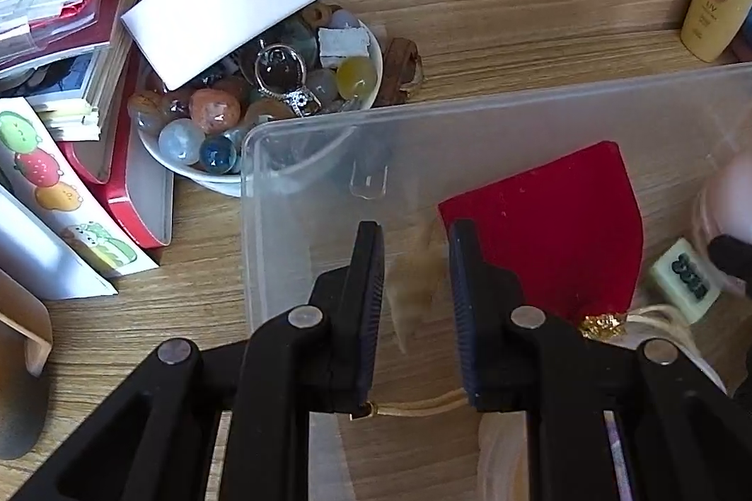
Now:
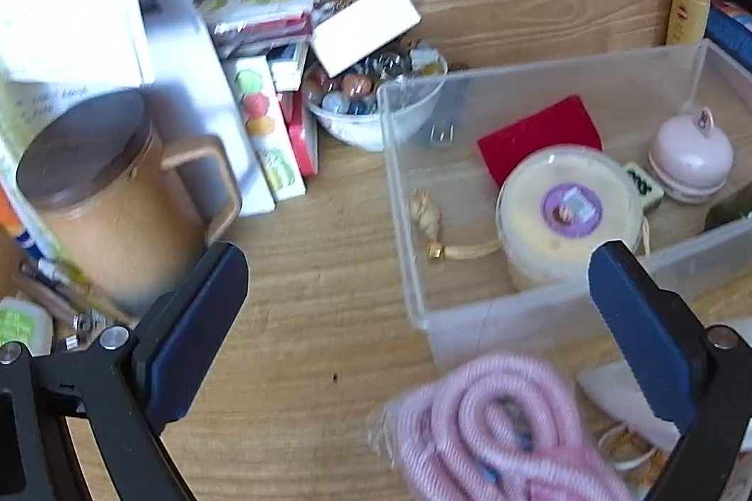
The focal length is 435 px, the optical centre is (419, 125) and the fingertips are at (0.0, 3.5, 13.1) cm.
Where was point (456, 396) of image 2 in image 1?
out of view
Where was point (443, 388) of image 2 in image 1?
out of view
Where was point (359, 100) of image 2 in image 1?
[219, 138]
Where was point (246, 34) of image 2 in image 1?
out of view
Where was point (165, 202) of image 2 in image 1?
out of view
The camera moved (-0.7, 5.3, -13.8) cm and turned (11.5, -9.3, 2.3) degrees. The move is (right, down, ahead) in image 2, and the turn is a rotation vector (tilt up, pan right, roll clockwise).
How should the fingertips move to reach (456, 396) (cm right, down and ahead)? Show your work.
In image 1: out of view, so can't triangulate
Estimated depth ~ 15.7 cm
Right of the camera ~ 1.6 cm
Down from the camera ~ 11.4 cm
From the fingertips = (right, down, depth) - fingertips = (1.6, 11.4, 15.7) - (0.0, 3.5, 13.1) = (1.6, 7.9, 2.6) cm
Between the fingers? no
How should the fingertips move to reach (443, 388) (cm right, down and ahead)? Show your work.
In image 1: out of view, so can't triangulate
Estimated depth ~ 16.1 cm
Right of the camera ~ 1.1 cm
Down from the camera ~ 11.2 cm
From the fingertips = (right, down, depth) - fingertips = (1.1, 11.2, 16.1) - (0.0, 3.5, 13.1) = (1.1, 7.7, 3.0) cm
Between the fingers? no
